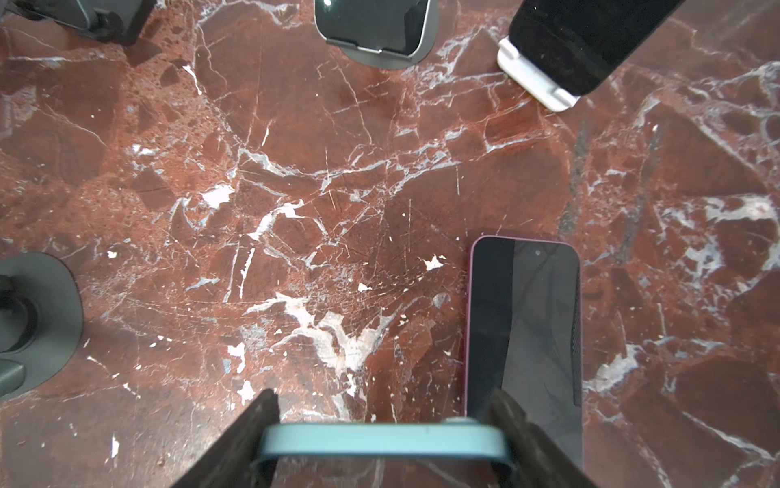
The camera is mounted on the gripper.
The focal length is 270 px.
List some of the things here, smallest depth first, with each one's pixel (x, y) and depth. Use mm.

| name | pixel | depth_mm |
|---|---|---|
| black smartphone | [396, 26] | 171 |
| black smartphone | [522, 338] | 172 |
| black smartphone | [577, 44] | 174 |
| white phone stand | [555, 98] | 199 |

